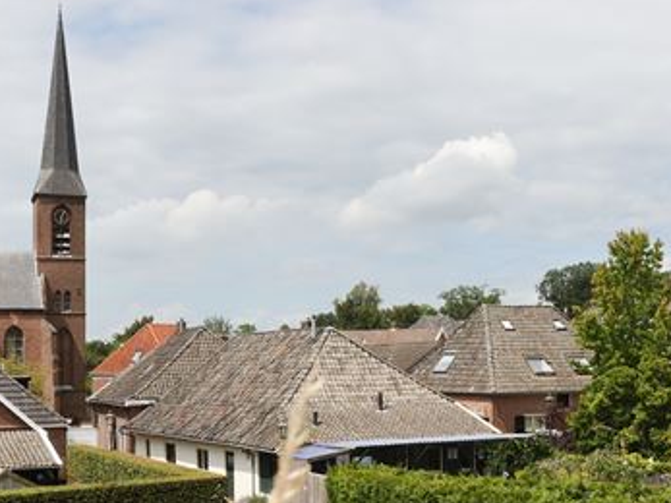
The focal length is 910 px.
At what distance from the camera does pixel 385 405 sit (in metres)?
29.2

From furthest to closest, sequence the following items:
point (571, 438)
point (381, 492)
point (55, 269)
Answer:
point (55, 269)
point (571, 438)
point (381, 492)

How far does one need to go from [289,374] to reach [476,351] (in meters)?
10.9

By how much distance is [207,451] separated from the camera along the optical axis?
3024cm

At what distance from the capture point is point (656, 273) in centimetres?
2773

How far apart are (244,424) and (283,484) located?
28.4 m

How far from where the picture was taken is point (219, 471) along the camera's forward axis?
2929 cm

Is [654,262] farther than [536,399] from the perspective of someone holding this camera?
No

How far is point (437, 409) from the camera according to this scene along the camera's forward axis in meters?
29.5

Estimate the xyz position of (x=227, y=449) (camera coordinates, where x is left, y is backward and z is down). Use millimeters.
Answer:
(3474, -28798, 6367)

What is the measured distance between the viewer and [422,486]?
2015 centimetres

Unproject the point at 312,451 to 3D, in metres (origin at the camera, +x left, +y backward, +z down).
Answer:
(0.66, -25.55, 5.71)

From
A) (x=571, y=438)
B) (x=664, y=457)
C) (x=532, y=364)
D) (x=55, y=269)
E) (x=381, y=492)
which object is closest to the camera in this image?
(x=381, y=492)

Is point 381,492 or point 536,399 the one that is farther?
point 536,399

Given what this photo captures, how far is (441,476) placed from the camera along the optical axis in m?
20.8

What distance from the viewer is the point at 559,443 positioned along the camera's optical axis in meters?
32.0

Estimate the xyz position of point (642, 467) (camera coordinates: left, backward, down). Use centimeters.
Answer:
(-839, -2448, 589)

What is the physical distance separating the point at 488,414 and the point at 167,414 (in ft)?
41.2

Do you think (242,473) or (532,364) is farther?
(532,364)

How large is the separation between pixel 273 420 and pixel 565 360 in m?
15.8

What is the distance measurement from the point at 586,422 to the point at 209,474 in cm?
1158

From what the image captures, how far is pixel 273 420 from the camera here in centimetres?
2737

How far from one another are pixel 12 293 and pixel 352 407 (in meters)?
36.8
